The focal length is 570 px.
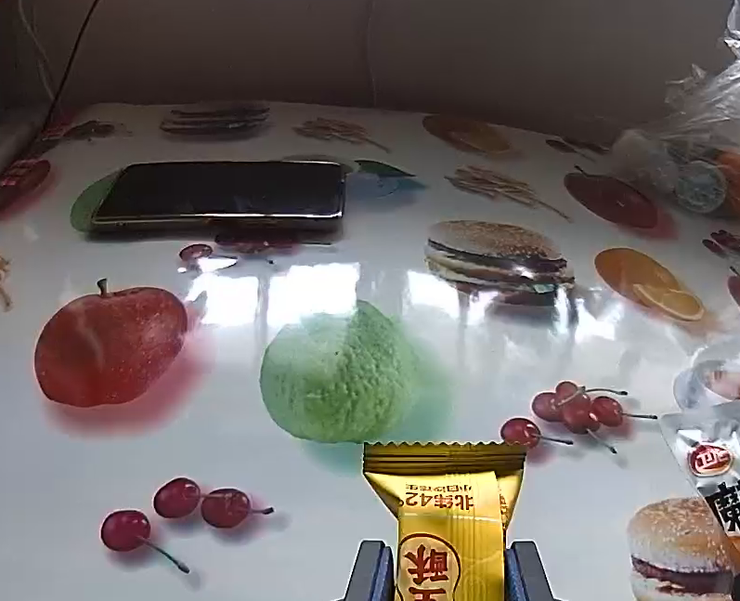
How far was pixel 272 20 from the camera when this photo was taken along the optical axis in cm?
47.9

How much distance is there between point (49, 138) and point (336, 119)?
0.252 meters

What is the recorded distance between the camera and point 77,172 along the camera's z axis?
38.7 cm

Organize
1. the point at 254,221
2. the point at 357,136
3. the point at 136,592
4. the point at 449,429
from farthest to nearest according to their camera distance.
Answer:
1. the point at 357,136
2. the point at 254,221
3. the point at 449,429
4. the point at 136,592

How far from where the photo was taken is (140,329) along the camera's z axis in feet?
0.894

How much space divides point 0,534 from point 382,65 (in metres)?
0.477

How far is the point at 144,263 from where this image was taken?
12.23 inches

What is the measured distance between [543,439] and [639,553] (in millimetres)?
67

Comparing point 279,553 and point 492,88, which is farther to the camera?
point 492,88

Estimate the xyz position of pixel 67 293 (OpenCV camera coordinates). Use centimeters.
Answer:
(-16.9, -1.1, 28.9)

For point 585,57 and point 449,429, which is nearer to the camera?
point 449,429

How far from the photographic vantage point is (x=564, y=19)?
0.477 metres

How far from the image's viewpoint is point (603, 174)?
466 mm

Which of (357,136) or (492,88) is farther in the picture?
(492,88)

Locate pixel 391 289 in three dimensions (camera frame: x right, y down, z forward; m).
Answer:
(0.011, -0.006, 0.310)

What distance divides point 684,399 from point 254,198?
0.278 metres

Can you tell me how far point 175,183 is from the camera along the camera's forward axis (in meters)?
0.363

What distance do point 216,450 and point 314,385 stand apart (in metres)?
0.054

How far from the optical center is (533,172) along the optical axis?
443 millimetres

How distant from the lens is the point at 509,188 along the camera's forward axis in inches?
16.40

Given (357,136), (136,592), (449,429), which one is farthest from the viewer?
(357,136)

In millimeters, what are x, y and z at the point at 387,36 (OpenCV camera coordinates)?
(10, -248, 494)

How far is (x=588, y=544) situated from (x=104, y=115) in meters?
0.501
